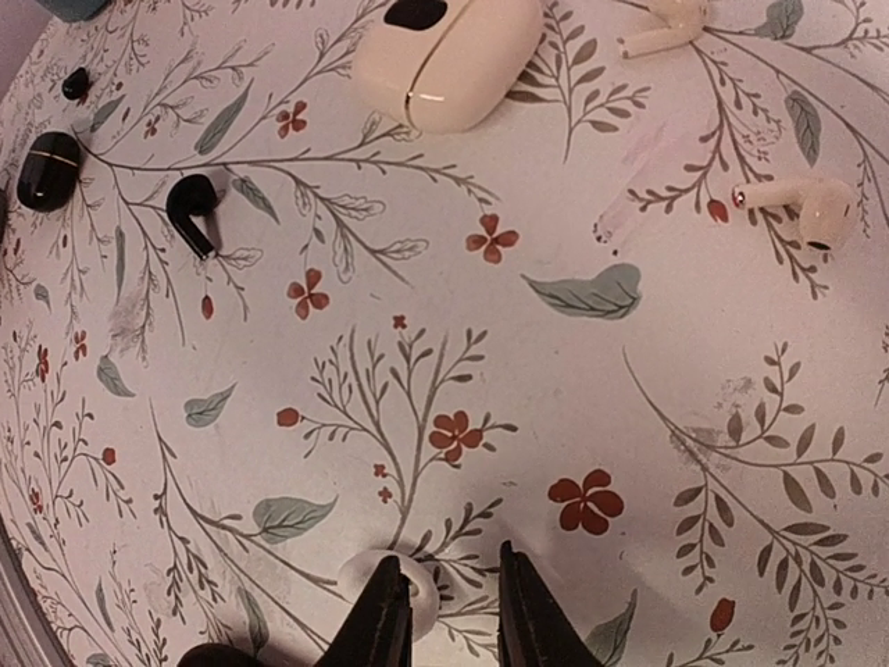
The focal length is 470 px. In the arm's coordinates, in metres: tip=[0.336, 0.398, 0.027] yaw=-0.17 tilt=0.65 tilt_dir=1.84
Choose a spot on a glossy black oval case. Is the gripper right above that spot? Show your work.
Glossy black oval case: pixel (50, 170)
Spot straight below the gripper: (473, 549)
Error right in the picture ≈ -0.210 m
Error up in the picture ≈ 0.148 m
Picture right, in the arm's axes = (cos(yaw), sin(yaw)) = (cos(-0.17), sin(-0.17)) = (0.986, -0.169)
Picture up, in the arm's axes = (-sin(yaw), cos(yaw)) = (0.169, 0.986)
Move = error right × picture right + error up × picture up = -0.210 × (0.986, -0.169) + 0.148 × (0.169, 0.986) = (-0.182, 0.181) m
New position = tip + move = (0.336, 0.398) + (-0.182, 0.181) = (0.154, 0.579) m
Distance to move = √((-0.182)² + 0.181²) = 0.257 m
Lined up (within 0.02 m)? 0.257 ≥ 0.02, so no
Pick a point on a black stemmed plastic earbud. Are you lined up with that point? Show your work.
Black stemmed plastic earbud: pixel (192, 195)
Spot straight below the gripper: (473, 549)
Error right in the picture ≈ -0.091 m
Error up in the picture ≈ 0.105 m
Picture right, in the arm's axes = (cos(yaw), sin(yaw)) = (cos(-0.17), sin(-0.17)) = (0.986, -0.169)
Picture up, in the arm's axes = (-sin(yaw), cos(yaw)) = (0.169, 0.986)
Move = error right × picture right + error up × picture up = -0.091 × (0.986, -0.169) + 0.105 × (0.169, 0.986) = (-0.072, 0.119) m
New position = tip + move = (0.336, 0.398) + (-0.072, 0.119) = (0.264, 0.517) m
Distance to move = √((-0.072)² + 0.119²) = 0.139 m
Lined up (within 0.02 m)? 0.139 ≥ 0.02, so no
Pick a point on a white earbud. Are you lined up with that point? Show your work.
White earbud: pixel (825, 202)
Spot straight below the gripper: (473, 549)
Error right in the picture ≈ 0.088 m
Error up in the picture ≈ 0.076 m
Picture right, in the arm's axes = (cos(yaw), sin(yaw)) = (cos(-0.17), sin(-0.17)) = (0.986, -0.169)
Picture up, in the arm's axes = (-sin(yaw), cos(yaw)) = (0.169, 0.986)
Move = error right × picture right + error up × picture up = 0.088 × (0.986, -0.169) + 0.076 × (0.169, 0.986) = (0.100, 0.060) m
New position = tip + move = (0.336, 0.398) + (0.100, 0.060) = (0.436, 0.458) m
Distance to move = √(0.100² + 0.060²) = 0.117 m
Lined up (within 0.02 m)? 0.117 ≥ 0.02, so no
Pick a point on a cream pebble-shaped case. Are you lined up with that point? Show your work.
Cream pebble-shaped case: pixel (439, 61)
Spot straight below the gripper: (473, 549)
Error right in the picture ≈ 0.002 m
Error up in the picture ≈ 0.117 m
Picture right, in the arm's axes = (cos(yaw), sin(yaw)) = (cos(-0.17), sin(-0.17)) = (0.986, -0.169)
Picture up, in the arm's axes = (-sin(yaw), cos(yaw)) = (0.169, 0.986)
Move = error right × picture right + error up × picture up = 0.002 × (0.986, -0.169) + 0.117 × (0.169, 0.986) = (0.022, 0.115) m
New position = tip + move = (0.336, 0.398) + (0.022, 0.115) = (0.358, 0.513) m
Distance to move = √(0.022² + 0.115²) = 0.117 m
Lined up (within 0.02 m)? 0.117 ≥ 0.02, so no
